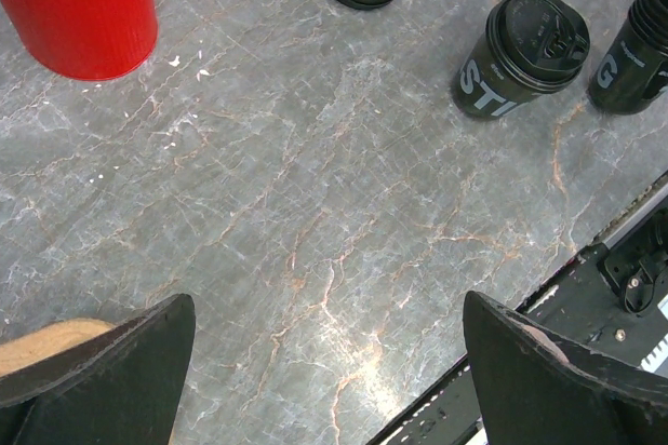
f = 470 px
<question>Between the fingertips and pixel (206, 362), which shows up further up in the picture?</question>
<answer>the fingertips</answer>
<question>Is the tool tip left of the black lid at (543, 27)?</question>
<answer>yes</answer>
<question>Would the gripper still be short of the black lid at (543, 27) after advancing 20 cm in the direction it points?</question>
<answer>yes</answer>
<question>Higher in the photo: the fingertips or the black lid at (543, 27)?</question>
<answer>the black lid at (543, 27)</answer>
